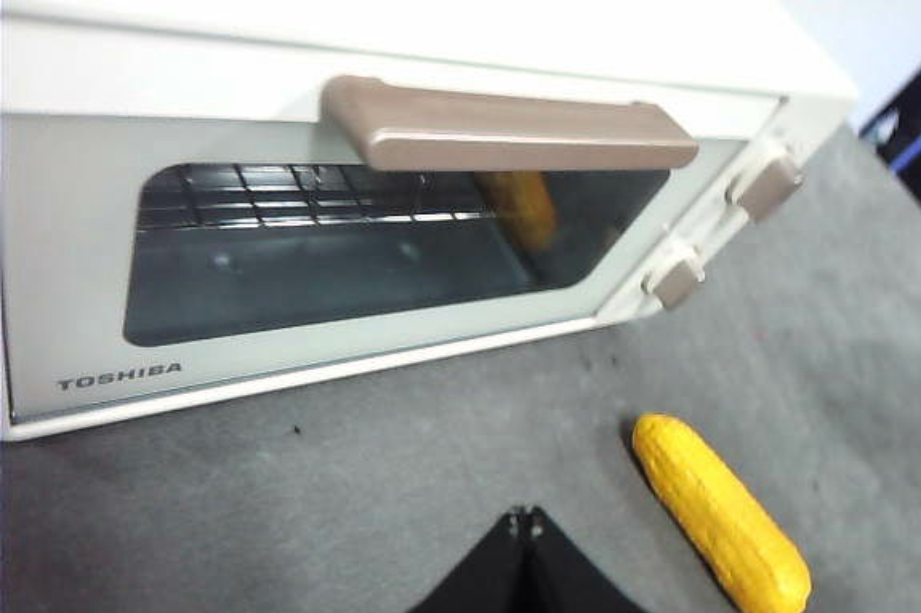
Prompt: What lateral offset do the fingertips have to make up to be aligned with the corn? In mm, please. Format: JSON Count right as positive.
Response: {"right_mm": 107}

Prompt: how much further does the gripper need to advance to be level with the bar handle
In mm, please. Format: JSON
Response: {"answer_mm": 121}

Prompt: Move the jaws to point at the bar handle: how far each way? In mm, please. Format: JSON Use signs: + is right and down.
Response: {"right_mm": -5, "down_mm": -66}

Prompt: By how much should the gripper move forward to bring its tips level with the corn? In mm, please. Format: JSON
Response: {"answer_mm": 247}

